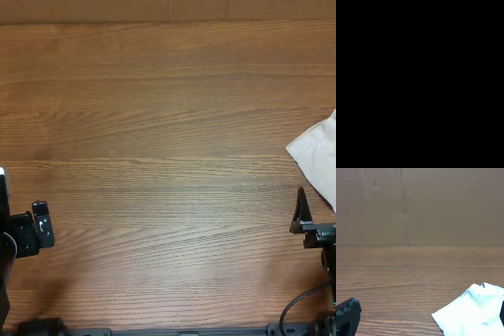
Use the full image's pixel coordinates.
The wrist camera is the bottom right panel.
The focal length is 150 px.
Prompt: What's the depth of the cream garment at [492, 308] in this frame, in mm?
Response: 290

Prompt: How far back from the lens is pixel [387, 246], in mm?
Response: 655

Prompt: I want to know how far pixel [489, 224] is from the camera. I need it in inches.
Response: 22.5

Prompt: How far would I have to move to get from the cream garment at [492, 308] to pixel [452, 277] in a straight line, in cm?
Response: 15.2

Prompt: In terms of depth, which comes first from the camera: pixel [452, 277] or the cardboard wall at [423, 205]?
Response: pixel [452, 277]

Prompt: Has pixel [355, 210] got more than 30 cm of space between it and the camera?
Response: yes

